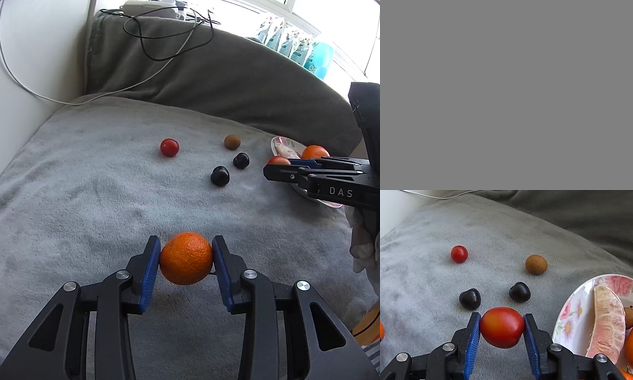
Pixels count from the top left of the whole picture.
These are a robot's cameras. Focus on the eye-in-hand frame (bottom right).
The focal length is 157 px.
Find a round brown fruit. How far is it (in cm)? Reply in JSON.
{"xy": [536, 264], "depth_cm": 18.8}
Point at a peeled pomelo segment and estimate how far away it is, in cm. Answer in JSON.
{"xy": [607, 323], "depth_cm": 12.5}
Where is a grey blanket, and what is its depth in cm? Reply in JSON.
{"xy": [403, 259], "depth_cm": 23.3}
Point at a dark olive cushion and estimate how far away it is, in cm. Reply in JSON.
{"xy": [588, 193], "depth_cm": 20.4}
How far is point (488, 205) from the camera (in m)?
0.305
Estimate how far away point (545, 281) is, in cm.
19.2
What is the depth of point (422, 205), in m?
0.345
